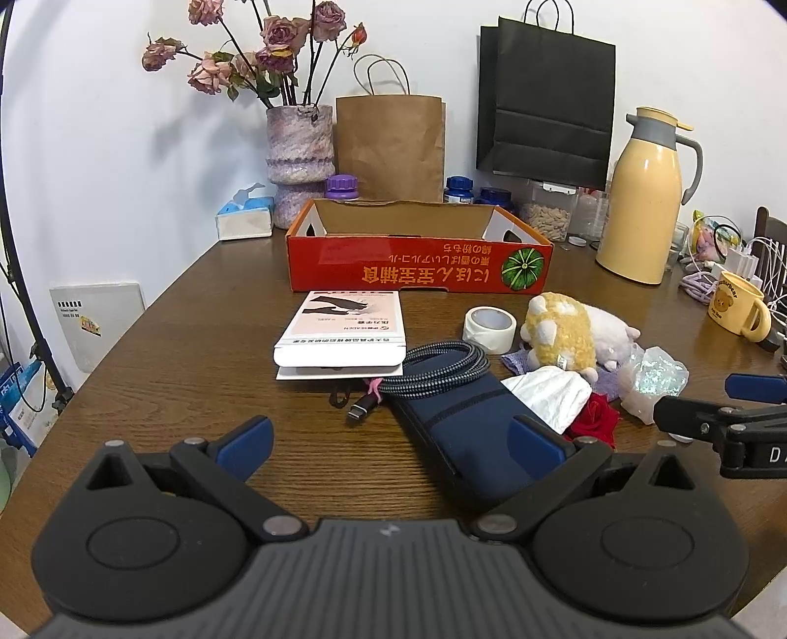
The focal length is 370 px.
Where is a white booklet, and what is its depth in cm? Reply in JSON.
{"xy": [340, 334], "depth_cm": 27.9}
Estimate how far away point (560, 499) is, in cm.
6.5
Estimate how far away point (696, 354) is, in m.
0.349
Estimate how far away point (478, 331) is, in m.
0.332
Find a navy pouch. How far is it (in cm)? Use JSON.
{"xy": [463, 431], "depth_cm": 20.8}
